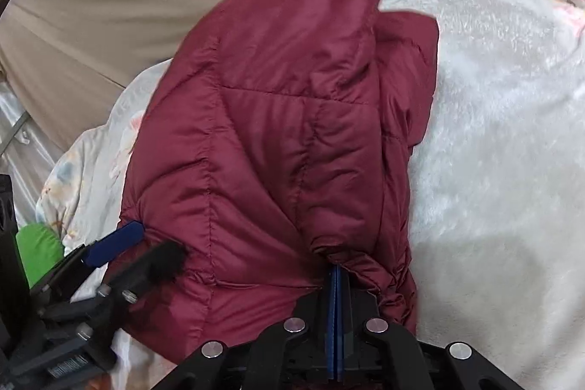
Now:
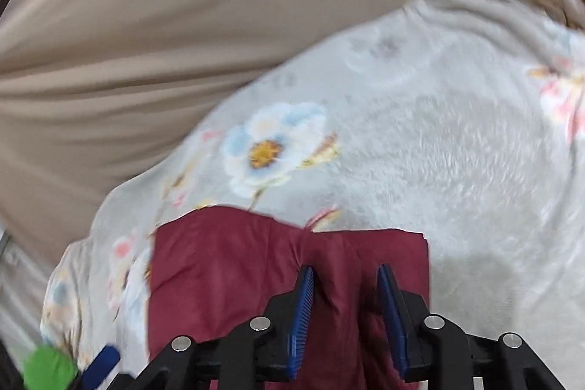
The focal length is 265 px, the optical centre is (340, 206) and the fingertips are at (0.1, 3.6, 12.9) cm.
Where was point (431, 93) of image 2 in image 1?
out of view
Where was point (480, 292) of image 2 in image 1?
[486, 92]
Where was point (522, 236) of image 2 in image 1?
[528, 68]
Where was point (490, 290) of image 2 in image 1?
[497, 93]
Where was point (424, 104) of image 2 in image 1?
out of view
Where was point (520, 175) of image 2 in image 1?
[528, 40]
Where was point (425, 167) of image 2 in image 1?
[442, 26]
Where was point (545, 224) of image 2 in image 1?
[550, 68]
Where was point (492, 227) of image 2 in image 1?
[499, 59]
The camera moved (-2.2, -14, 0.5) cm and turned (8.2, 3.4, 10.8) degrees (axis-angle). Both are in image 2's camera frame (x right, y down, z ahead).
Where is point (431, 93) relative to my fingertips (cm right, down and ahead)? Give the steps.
Match in image 1: out of view, so can't triangulate
Depth ≈ 28.5 cm
Right of the camera ≈ 11.0 cm
Down from the camera ≈ -13.6 cm
Offset = (right, down, depth) - fingertips = (11.0, -13.6, 28.5) - (0.1, 3.6, 12.9) = (10.9, -17.2, 15.6) cm
Would closing now pinch that exact spot? no
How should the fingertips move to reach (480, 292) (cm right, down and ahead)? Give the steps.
Match in image 1: (486, 92)
Lens distortion: too large to triangulate
Depth ≈ 17.1 cm
Right of the camera ≈ 10.5 cm
Down from the camera ≈ 6.4 cm
Offset = (right, down, depth) - fingertips = (10.5, 6.4, 17.1) - (0.1, 3.6, 12.9) = (10.4, 2.8, 4.2) cm
Would closing now pinch that exact spot? no
